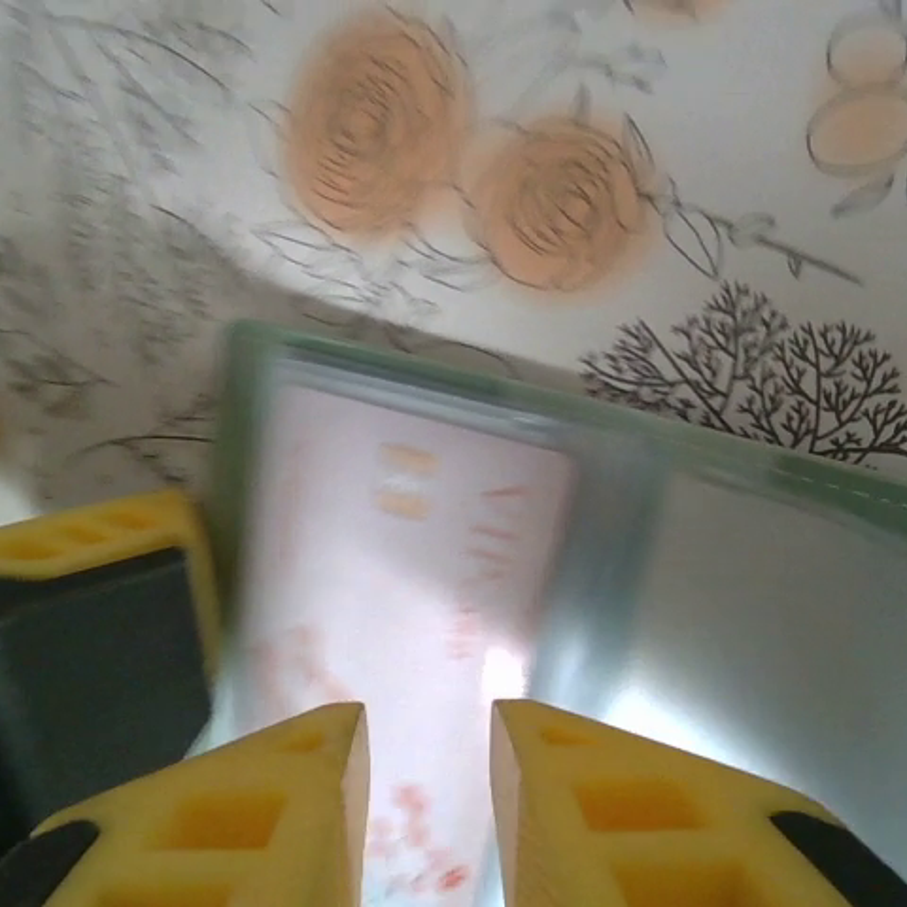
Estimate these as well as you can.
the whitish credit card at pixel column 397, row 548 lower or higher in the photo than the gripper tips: higher
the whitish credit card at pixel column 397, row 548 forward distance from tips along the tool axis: 1.6 in
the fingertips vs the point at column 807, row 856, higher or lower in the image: higher
